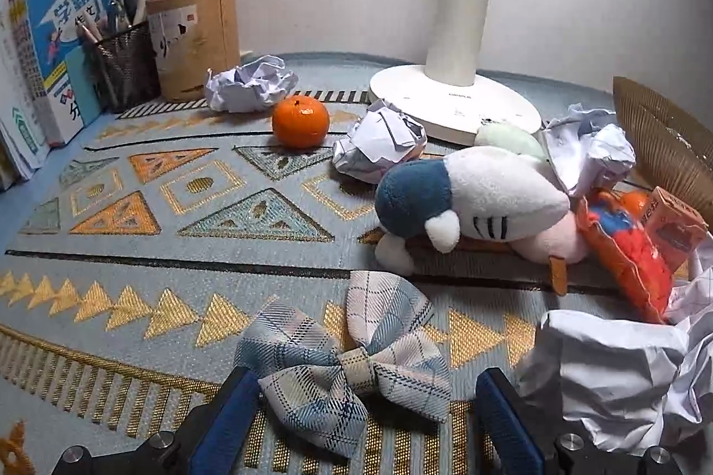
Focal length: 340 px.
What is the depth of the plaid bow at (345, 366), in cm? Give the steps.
Real span ≈ 6.0 cm
Edges: (265, 396), (428, 336)
Span in pixels = √((428 - 265)² + (396 - 336)²) = 174 px
Depth = focal length · real span / span in pixels = 340 · 6.0 / 174 = 11.7 cm
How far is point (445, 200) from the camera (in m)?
0.128
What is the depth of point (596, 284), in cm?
15.9
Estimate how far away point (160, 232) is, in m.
0.166
